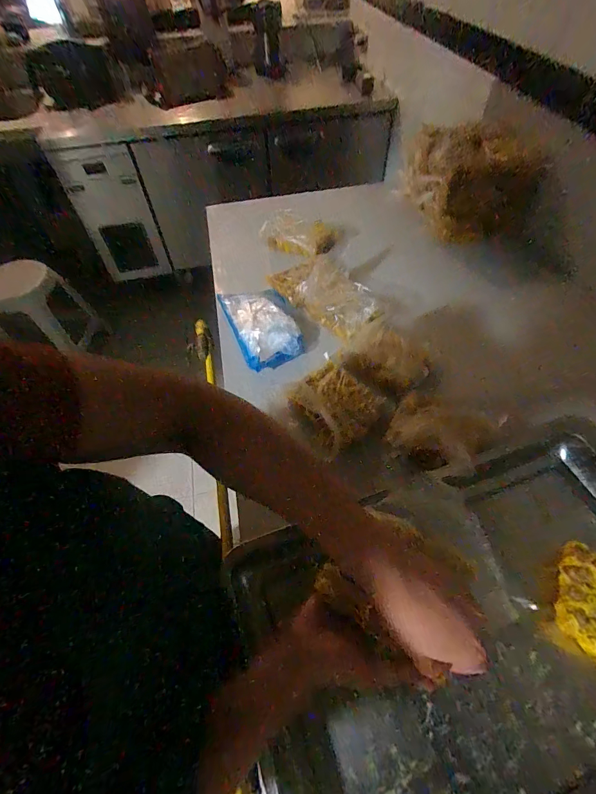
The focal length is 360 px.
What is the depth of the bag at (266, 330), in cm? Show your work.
Edge pixels: (242, 293), (276, 368)
True size ≈ 17.9 cm
Size in the image = √((276 − 242)² + (368 − 293)²) = 82 px
Depth = focal length × true size ÷ size in the image = 360 × 17.9 ÷ 82 = 78.6 cm
